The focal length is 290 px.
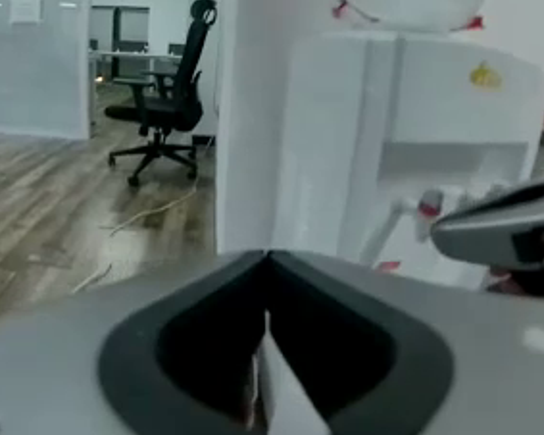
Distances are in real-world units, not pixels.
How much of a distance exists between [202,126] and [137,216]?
3.711 ft

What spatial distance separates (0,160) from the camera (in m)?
1.500

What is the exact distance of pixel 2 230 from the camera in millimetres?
1014

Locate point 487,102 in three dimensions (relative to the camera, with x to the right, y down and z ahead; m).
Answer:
(0.221, -0.097, 0.241)

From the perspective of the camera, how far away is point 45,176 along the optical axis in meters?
1.470

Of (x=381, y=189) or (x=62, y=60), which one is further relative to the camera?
(x=62, y=60)

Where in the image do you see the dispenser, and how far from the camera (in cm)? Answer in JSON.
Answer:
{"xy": [408, 135], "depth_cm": 24.0}

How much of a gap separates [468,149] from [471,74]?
0.107 metres

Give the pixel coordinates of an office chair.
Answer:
(164,95)

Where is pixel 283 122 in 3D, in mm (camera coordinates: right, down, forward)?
(21, -156, 464)

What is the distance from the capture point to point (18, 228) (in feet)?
3.463

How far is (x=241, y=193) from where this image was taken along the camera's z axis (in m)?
0.550

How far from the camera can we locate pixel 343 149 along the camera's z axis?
0.880 ft

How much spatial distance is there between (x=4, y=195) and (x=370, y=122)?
1771 millimetres

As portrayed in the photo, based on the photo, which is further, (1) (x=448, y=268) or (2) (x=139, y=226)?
(2) (x=139, y=226)

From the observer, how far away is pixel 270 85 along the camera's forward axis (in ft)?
1.498

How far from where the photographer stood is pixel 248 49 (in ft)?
1.383

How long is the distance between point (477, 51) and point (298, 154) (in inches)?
10.02
